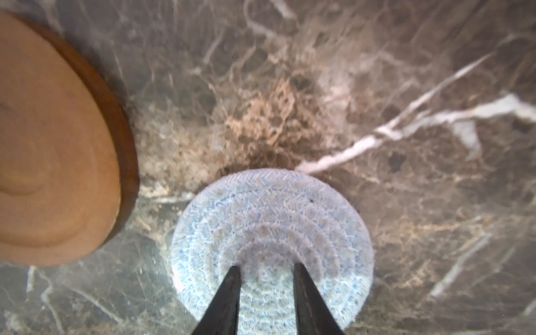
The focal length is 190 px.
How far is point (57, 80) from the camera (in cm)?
7.2
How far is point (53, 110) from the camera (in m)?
0.076
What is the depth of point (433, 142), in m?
0.082
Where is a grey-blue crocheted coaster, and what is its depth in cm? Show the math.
Pixel: (270, 220)
Endpoints: (170, 251), (373, 251)
Span in the image = 373 − 170 = 203 px
Real span ≈ 10.0 cm
Distance = focal length × real span ÷ span in the image = 190 × 10.0 ÷ 203 = 9.4 cm
